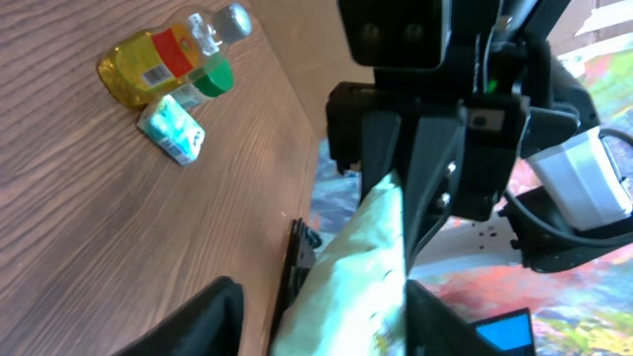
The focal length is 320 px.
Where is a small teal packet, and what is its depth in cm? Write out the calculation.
Pixel: (168, 124)
Endpoints: (148, 105), (197, 154)
Span in the image = √((197 − 148)² + (154 − 105)²) = 69 px
Real span ≈ 7.7 cm
Distance from the camera = focal length × real span / span in the image = 320 × 7.7 / 69 = 35.7 cm
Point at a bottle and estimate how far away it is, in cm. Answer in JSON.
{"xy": [154, 63], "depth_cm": 31.4}
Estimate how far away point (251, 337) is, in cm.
43.8
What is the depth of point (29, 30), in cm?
27.7
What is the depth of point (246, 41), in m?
0.70
